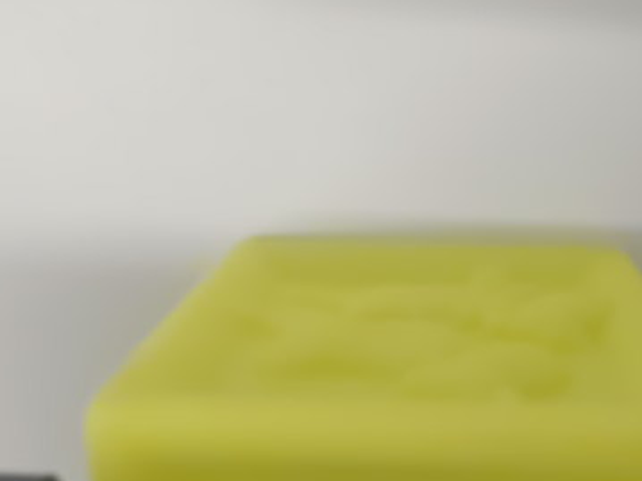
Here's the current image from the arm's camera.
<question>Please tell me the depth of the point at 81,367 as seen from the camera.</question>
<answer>The camera is separated from the point at 81,367 by 0.135 m.</answer>
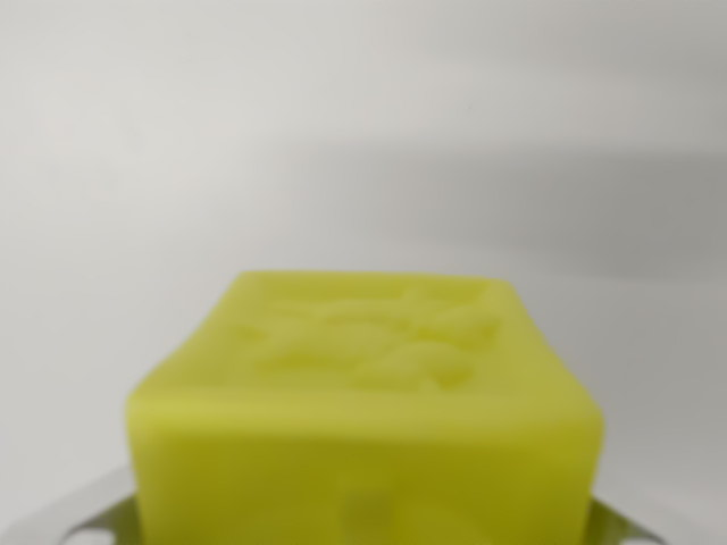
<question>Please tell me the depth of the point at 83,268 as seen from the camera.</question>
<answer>The camera is separated from the point at 83,268 by 0.297 m.</answer>
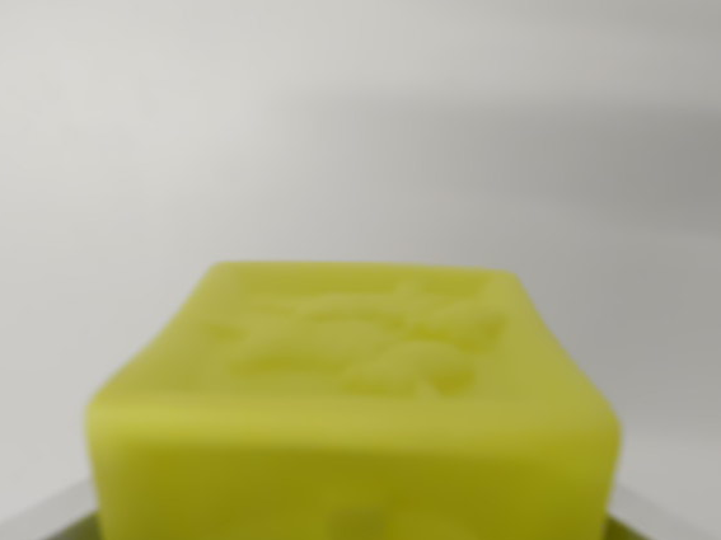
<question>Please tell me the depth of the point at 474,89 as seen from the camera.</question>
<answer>The camera is separated from the point at 474,89 by 0.336 m.</answer>
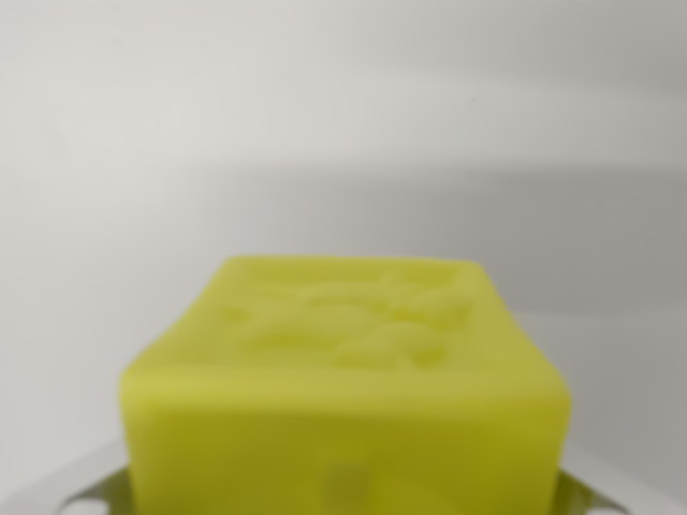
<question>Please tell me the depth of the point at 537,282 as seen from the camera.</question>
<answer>The camera is separated from the point at 537,282 by 0.221 m.</answer>
